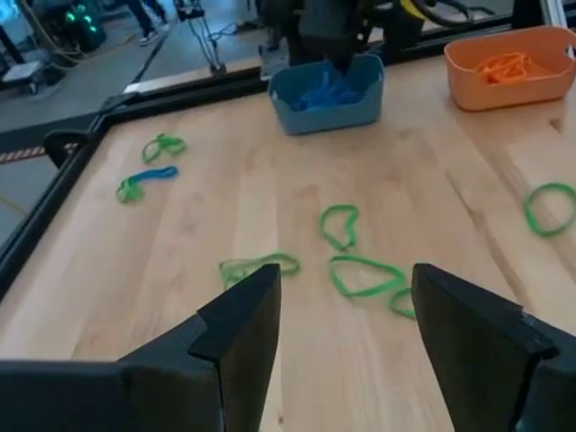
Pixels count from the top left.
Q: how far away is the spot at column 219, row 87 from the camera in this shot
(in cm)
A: 68.5 cm or so.
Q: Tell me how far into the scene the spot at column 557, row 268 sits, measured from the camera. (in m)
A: Approximately 0.297 m.
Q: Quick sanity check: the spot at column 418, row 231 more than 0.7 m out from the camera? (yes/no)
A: no
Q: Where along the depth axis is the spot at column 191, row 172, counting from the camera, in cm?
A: That's 53.1 cm.
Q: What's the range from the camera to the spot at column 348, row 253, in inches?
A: Close to 14.2 in.
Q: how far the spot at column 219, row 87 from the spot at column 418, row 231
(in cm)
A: Looks like 47.0 cm.
